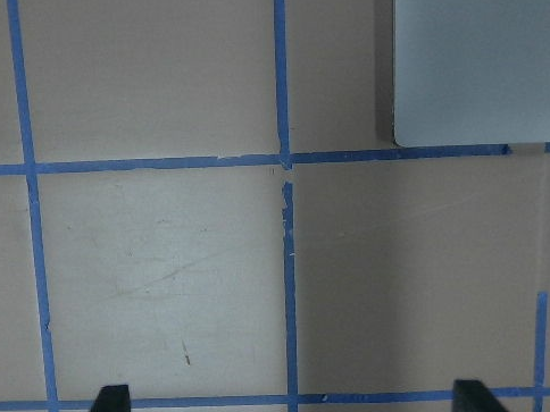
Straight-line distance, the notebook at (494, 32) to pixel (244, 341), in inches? ~14.1 in
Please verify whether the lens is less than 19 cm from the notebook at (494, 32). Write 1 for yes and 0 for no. 0
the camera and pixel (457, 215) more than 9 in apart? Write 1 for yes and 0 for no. 1
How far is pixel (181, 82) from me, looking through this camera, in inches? ~18.4 in
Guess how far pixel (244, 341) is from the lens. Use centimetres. ~50.8 cm
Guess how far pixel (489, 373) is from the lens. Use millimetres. ~520 mm
